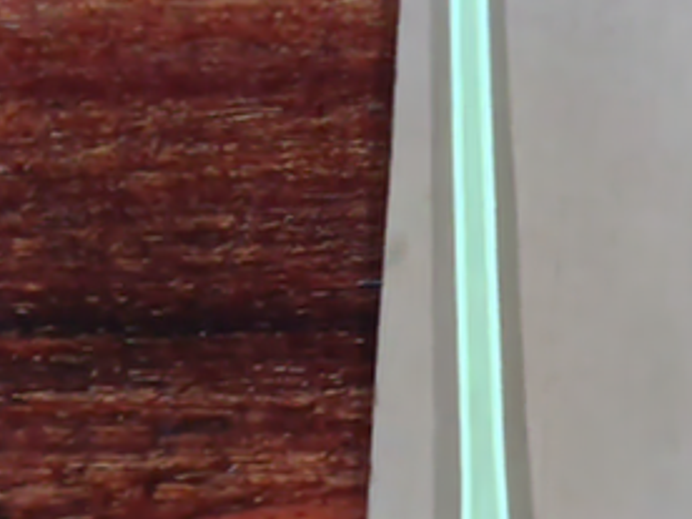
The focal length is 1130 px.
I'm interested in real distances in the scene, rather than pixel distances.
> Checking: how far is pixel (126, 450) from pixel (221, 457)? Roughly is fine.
3 cm
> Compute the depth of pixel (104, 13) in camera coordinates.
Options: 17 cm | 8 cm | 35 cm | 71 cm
35 cm
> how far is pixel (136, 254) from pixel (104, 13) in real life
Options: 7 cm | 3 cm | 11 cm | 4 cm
7 cm
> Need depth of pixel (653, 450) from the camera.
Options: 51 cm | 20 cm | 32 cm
32 cm
